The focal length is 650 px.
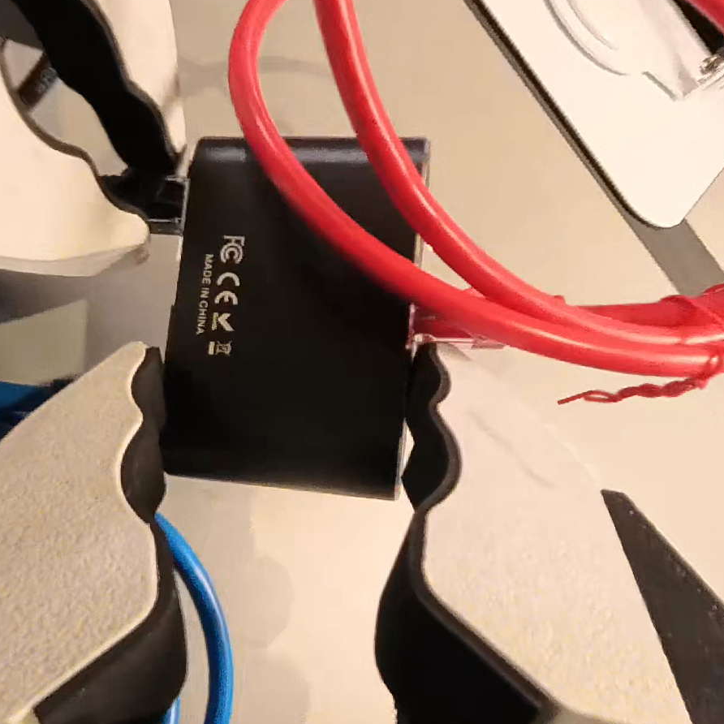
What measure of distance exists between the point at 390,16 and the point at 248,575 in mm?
238

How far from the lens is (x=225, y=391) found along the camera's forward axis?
5.03 inches

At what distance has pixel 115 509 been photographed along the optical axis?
8.3cm

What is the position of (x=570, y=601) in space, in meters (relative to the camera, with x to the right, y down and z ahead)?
(0.023, 0.028, 0.076)

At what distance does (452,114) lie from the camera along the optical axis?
0.953 ft

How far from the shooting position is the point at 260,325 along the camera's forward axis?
0.423 ft

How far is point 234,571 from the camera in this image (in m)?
0.174

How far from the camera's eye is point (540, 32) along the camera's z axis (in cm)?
34.3

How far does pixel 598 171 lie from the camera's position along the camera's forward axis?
0.339m

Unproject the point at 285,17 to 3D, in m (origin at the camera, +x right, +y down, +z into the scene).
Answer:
(-0.032, -0.130, 0.255)

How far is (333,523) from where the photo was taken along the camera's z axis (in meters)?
0.196

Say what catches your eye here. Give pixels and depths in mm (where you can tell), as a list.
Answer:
- white flat plate (612,56): 366 mm
- red cord (510,292)
